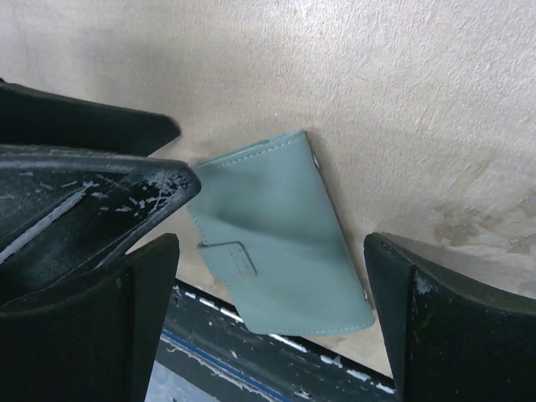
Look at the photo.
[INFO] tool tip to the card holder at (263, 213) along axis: 11 millimeters
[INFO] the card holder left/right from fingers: left 4 millimeters
